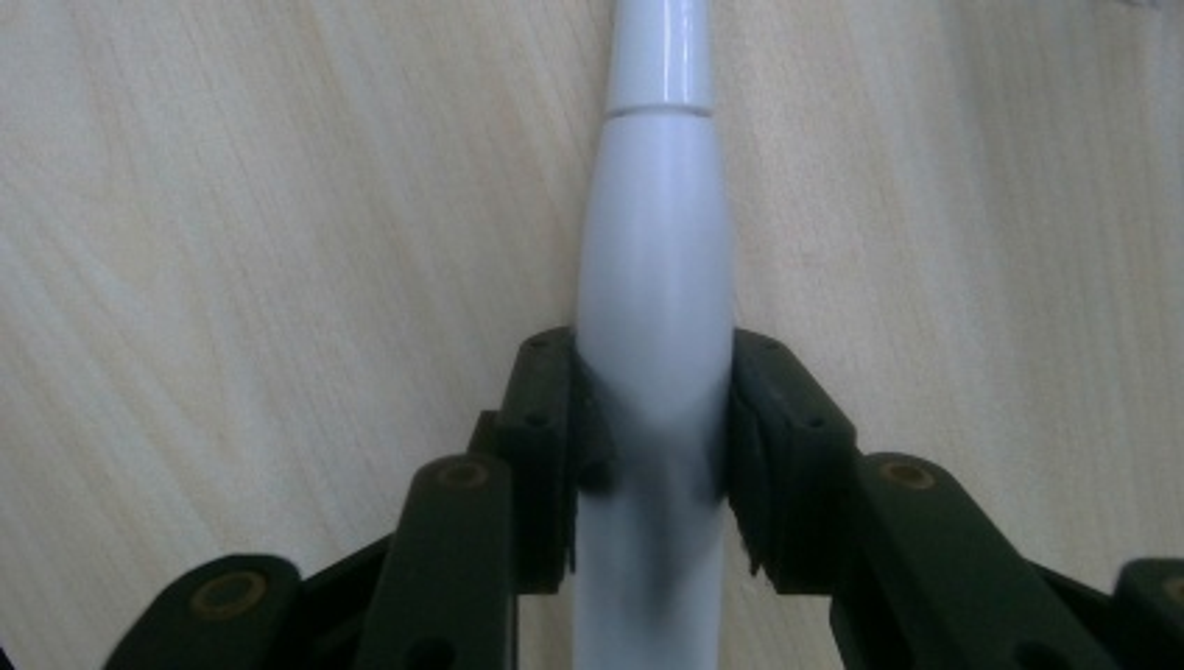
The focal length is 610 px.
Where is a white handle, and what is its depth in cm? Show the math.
Location: (657, 263)
Edge pixels: (579, 334), (730, 335)
Size in pixels = √((730 − 579)² + (335 − 334)²) = 151 px
Actual size ≈ 2.1 cm
Depth = focal length × actual size ÷ size in pixels = 610 × 2.1 ÷ 151 = 8.5 cm
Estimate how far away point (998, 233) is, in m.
0.103
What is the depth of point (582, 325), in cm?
8.7
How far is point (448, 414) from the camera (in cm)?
11.1
